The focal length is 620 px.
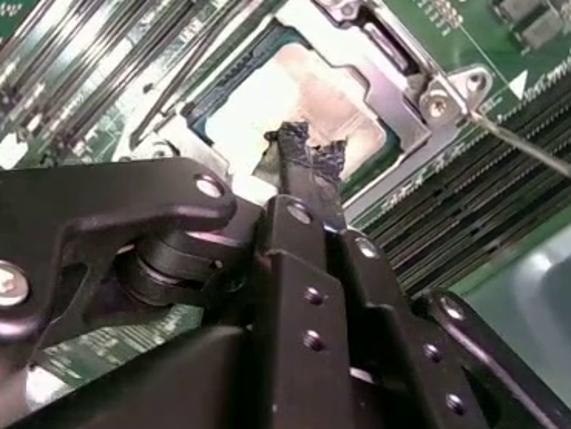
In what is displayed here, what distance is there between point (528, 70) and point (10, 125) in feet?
0.500

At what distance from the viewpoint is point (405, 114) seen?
0.181 metres

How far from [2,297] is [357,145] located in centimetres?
13.2

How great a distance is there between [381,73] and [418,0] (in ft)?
0.071

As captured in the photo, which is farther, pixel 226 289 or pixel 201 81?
pixel 201 81

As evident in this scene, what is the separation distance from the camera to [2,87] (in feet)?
0.568

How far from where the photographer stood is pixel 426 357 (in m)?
0.094

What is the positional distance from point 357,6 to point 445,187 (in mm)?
65

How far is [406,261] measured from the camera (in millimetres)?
214

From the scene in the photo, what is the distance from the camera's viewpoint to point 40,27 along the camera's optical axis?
0.544 feet

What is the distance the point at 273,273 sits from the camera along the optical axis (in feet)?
0.308

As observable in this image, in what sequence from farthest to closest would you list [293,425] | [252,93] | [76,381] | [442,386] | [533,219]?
[76,381]
[533,219]
[252,93]
[442,386]
[293,425]

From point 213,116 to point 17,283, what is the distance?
4.55 inches

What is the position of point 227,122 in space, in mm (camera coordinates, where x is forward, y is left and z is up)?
(179, 17, 27)

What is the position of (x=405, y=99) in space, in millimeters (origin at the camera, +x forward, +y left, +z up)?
(181, -35, 34)

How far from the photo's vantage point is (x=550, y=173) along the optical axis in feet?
0.649

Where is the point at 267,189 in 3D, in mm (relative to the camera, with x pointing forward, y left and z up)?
(143, 4, 6)

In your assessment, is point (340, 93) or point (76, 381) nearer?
point (340, 93)

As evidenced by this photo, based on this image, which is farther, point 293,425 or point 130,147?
point 130,147

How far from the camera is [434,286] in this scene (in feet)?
0.718

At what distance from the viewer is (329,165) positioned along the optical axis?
6.21 inches

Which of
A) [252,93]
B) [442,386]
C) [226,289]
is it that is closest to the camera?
[442,386]

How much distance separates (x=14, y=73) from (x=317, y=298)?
12.6cm
